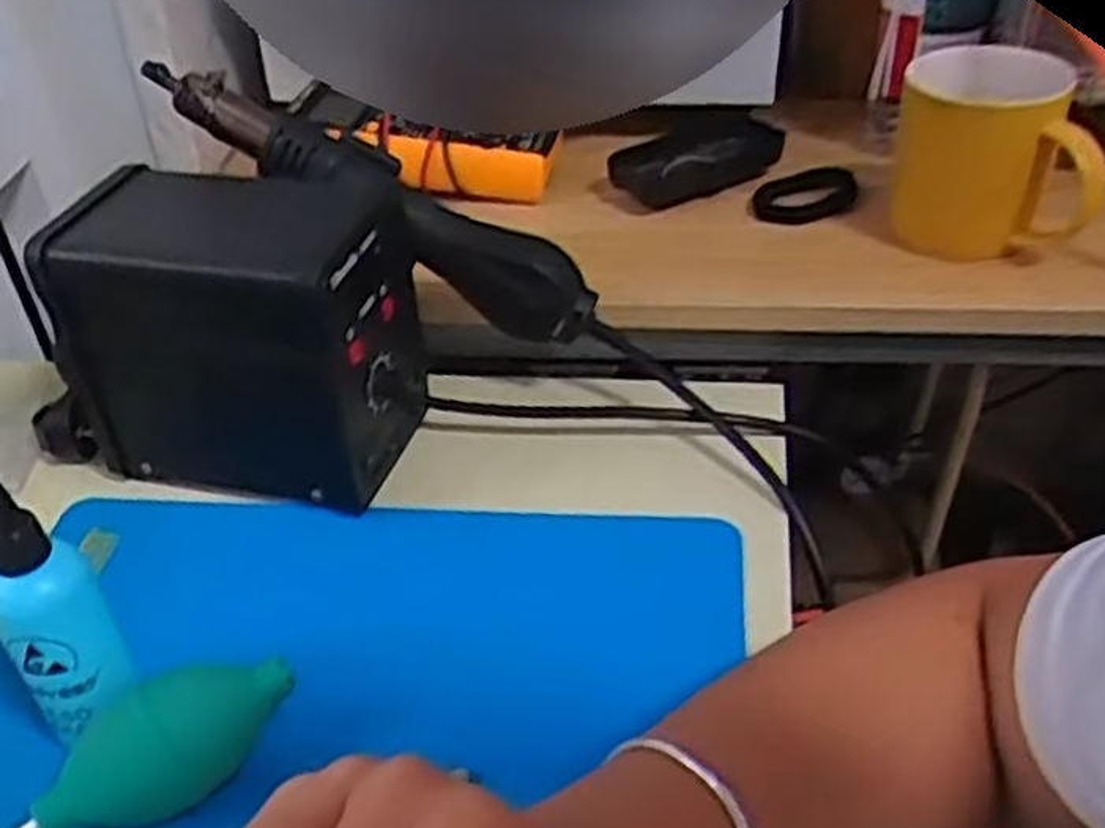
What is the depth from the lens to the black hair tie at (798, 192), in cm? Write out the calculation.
Edge pixels: (751, 211), (859, 184)
Real size across the line of sight ~ 6.8 cm
Size in the image = sqrt((859 - 751)**2 + (211 - 184)**2) = 111 px
Focal length ~ 1090 px
Distance = focal length * real size / size in the image = 1090 * 6.8 / 111 = 66.8 cm
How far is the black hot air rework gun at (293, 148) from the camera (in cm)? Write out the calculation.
Edge pixels: (155, 62), (574, 340)
Real size across the line of sight ~ 25.8 cm
Size in the image = sqrt((574 - 155)**2 + (340 - 62)**2) = 503 px
Distance = focal length * real size / size in the image = 1090 * 25.8 / 503 = 55.9 cm
